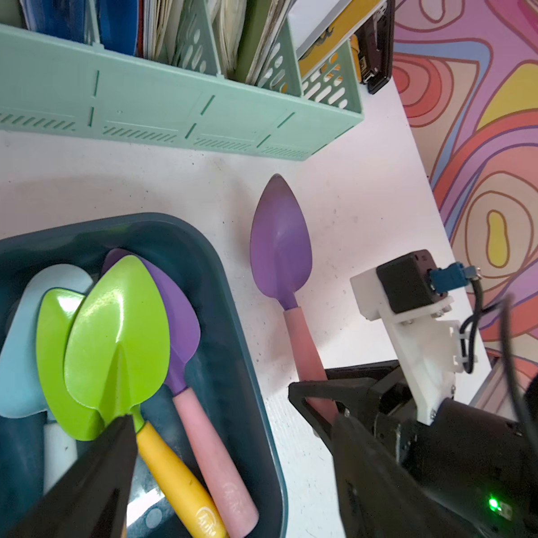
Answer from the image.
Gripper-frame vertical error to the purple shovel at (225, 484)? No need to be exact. Move the gripper 15 centimeters down.
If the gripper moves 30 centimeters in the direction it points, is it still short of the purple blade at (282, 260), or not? No.
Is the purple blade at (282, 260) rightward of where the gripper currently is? Yes.
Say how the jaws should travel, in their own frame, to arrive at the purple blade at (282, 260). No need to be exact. It's 5 centimeters right, 3 centimeters down and 19 centimeters forward.
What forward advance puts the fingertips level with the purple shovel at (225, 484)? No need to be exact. 7 centimeters more.
